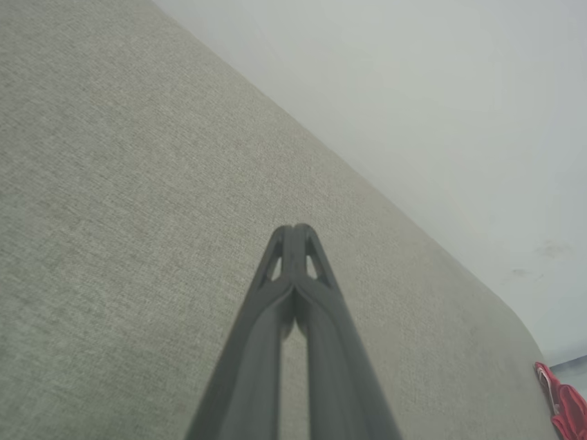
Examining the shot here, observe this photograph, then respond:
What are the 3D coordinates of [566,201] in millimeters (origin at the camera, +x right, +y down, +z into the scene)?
(588, -40, 683)

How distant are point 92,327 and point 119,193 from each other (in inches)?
3.04

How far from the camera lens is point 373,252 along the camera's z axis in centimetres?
34.4

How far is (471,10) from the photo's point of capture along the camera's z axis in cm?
49.1

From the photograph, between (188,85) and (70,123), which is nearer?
(70,123)

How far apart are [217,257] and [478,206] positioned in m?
0.680

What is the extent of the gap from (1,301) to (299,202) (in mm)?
214

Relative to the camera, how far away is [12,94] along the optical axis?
0.189 meters

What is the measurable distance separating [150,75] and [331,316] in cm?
27.5

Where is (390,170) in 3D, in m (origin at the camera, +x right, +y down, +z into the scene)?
(0.204, -0.102, 0.689)

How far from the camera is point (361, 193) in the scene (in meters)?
0.408

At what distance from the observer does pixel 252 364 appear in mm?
65

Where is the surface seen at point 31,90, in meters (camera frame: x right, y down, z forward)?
(-0.153, -0.076, 0.198)

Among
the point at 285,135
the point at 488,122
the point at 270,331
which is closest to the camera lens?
the point at 270,331

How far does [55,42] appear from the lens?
0.231 meters

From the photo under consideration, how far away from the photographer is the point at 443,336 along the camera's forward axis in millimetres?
341

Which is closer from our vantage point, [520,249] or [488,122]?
[488,122]

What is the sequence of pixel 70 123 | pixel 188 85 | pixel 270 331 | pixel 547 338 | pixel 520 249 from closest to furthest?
pixel 270 331
pixel 70 123
pixel 188 85
pixel 520 249
pixel 547 338

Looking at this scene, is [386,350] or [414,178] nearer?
[386,350]

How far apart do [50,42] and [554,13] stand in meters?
0.652

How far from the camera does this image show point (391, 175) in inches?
27.39

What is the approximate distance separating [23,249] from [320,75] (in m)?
0.534

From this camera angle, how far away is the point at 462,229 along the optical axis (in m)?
0.767
